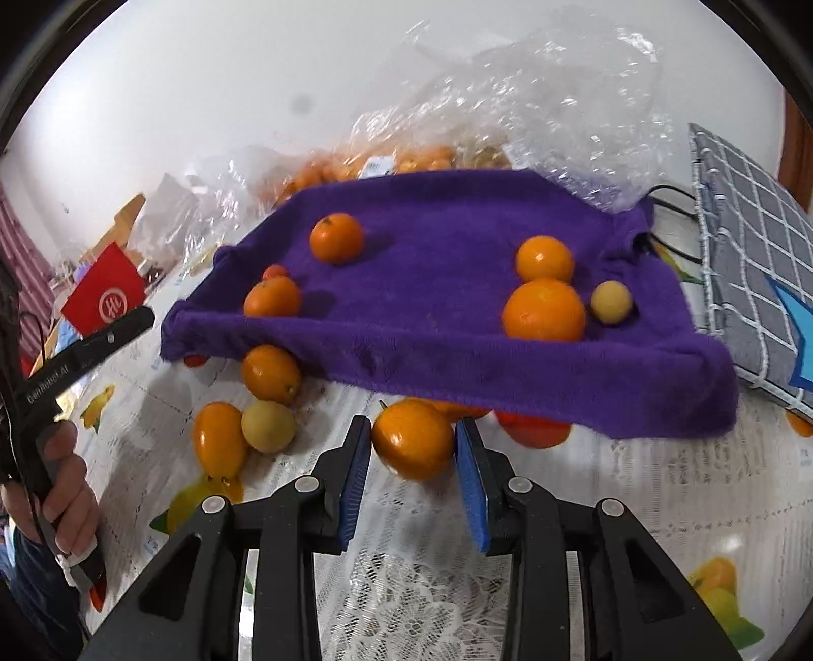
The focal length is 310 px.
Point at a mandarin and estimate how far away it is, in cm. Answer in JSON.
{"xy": [414, 439], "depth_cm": 10.5}
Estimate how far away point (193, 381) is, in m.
0.194
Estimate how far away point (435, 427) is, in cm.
10.8
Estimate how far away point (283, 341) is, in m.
0.157
